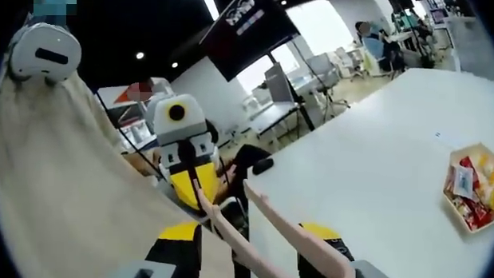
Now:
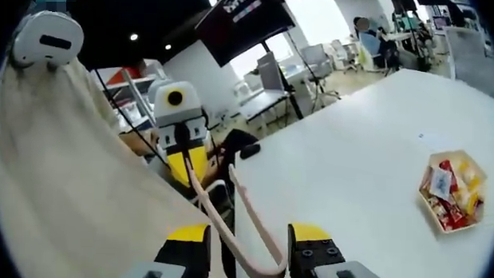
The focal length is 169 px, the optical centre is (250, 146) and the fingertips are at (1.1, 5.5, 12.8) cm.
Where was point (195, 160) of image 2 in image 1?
[203, 179]
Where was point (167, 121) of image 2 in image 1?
[169, 138]
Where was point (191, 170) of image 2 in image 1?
[199, 189]
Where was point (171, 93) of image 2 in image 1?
[172, 107]
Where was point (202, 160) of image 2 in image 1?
[211, 178]
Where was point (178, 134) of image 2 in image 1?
[182, 152]
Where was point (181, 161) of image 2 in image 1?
[187, 180]
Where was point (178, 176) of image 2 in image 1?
[184, 197]
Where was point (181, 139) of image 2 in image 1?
[186, 157]
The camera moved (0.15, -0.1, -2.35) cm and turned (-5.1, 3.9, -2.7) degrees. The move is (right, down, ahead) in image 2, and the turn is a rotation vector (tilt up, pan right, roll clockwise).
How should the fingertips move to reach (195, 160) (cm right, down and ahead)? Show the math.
Match in image 1: (203, 179)
Lens distortion: small
Corrected for the turn = (203, 179) rotated by (5.1, -3.9, 2.7) degrees = (190, 162)
Parallax in x = 190 - 195 = -5 px, too small to triangulate
Estimated depth: about 18.5 cm
Right of the camera: about -6.3 cm
Down from the camera: about 1.7 cm
Offset = (right, down, depth) - fingertips = (-6.3, 1.7, 18.5) - (1.1, 5.5, 12.8) = (-7.4, -3.8, 5.7) cm
If I closed now, would that point be between the fingertips? no
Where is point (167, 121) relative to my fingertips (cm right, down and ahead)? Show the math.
Match in image 1: (169, 138)
Lens distortion: too large to triangulate
Estimated depth: about 24.0 cm
Right of the camera: about -13.0 cm
Down from the camera: about -4.0 cm
Offset = (right, down, depth) - fingertips = (-13.0, -4.0, 24.0) - (1.1, 5.5, 12.8) = (-14.1, -9.5, 11.2) cm
If I closed now, would that point be between the fingertips? no
